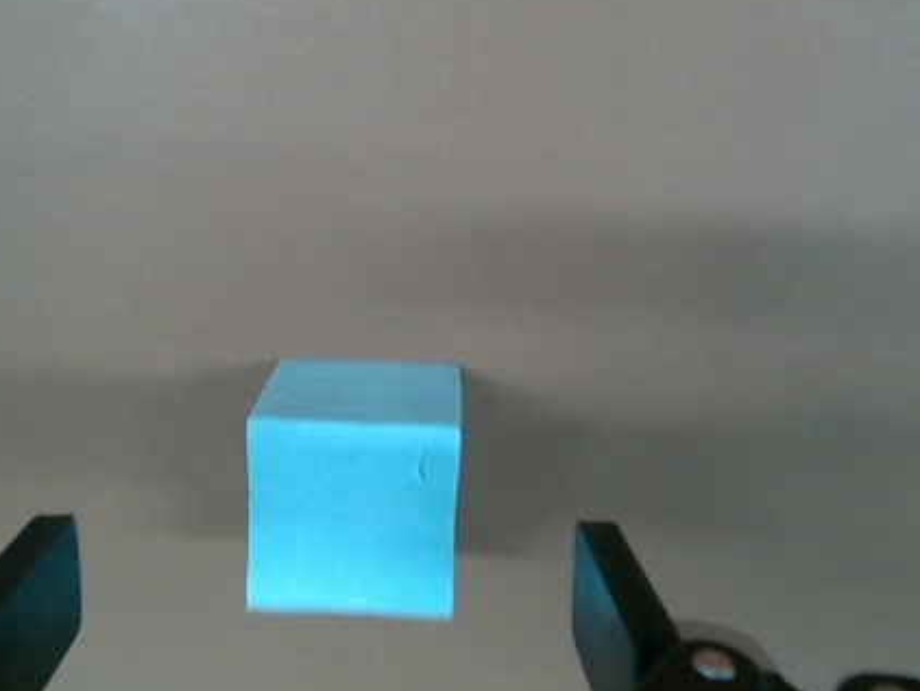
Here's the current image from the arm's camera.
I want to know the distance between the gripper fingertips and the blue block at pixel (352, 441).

75 millimeters.

